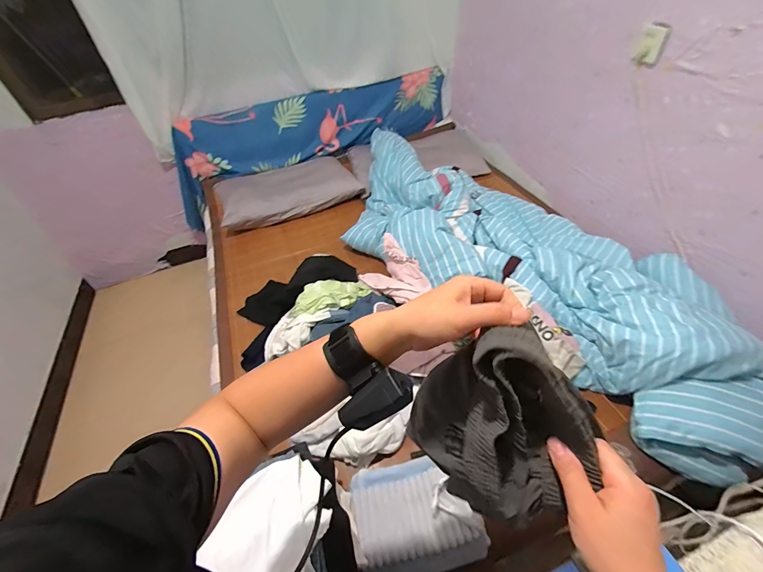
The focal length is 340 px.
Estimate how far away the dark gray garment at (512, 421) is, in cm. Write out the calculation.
Opposite edges: (452, 354), (563, 509)
True size ~ 17.6 cm
Size in the image = sqrt((563 - 452)**2 + (509 - 354)**2) = 191 px
Distance from the camera = focal length * true size / size in the image = 340 * 17.6 / 191 = 31.3 cm
